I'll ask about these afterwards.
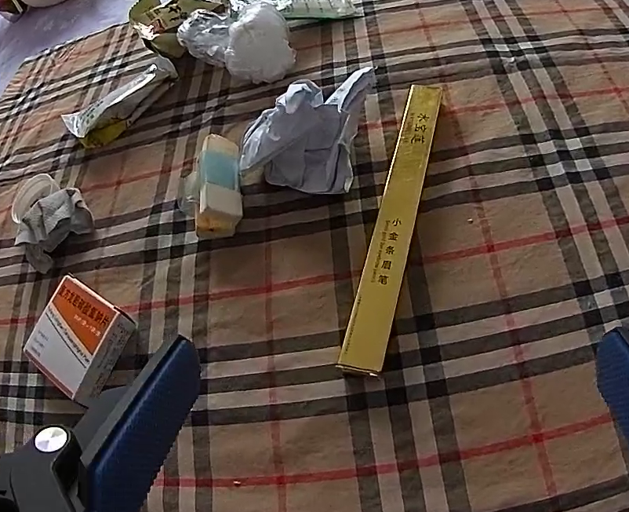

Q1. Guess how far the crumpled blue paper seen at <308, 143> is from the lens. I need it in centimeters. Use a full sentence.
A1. The estimated depth of the crumpled blue paper seen at <308, 143> from the camera is 21.3 centimetres.

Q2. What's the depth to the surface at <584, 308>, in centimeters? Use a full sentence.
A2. In camera coordinates, the surface at <584, 308> has a depth of 18.0 centimetres.

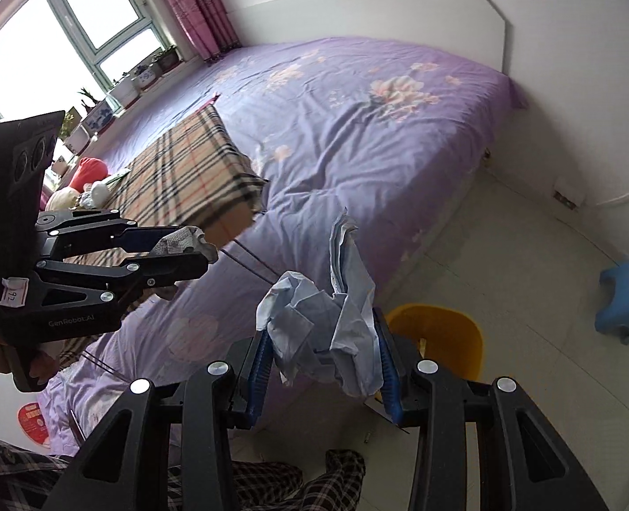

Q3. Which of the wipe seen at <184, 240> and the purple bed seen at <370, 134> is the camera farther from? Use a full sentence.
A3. Of the pair the wipe seen at <184, 240> and the purple bed seen at <370, 134>, the one farther out is the purple bed.

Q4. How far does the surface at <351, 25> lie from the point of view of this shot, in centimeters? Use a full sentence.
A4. The camera sees the surface at <351, 25> at a depth of 89.5 centimetres.

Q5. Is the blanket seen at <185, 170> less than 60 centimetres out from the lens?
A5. Yes

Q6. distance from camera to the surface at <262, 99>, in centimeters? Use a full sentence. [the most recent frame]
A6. The estimated depth of the surface at <262, 99> from the camera is 94.1 centimetres.

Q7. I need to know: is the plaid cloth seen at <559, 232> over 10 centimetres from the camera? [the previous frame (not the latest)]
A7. Yes

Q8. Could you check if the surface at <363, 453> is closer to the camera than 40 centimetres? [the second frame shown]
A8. No

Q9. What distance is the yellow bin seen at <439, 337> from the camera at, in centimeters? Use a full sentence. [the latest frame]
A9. The camera sees the yellow bin seen at <439, 337> at a depth of 61.1 centimetres.

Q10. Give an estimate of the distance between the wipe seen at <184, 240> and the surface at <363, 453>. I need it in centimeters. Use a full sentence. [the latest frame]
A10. Going straight from the wipe seen at <184, 240> to the surface at <363, 453> covers 82.3 centimetres.

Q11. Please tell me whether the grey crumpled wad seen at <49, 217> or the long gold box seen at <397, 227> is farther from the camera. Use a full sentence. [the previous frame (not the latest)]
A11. As for the grey crumpled wad seen at <49, 217> and the long gold box seen at <397, 227>, the farther away is the grey crumpled wad.

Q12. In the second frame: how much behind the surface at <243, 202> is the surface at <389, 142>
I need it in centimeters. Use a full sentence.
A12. The surface at <389, 142> is farther from the camera than the surface at <243, 202> by 34.8 centimetres.

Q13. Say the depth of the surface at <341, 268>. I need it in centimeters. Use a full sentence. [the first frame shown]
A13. The range from the camera to the surface at <341, 268> is 21.8 centimetres.

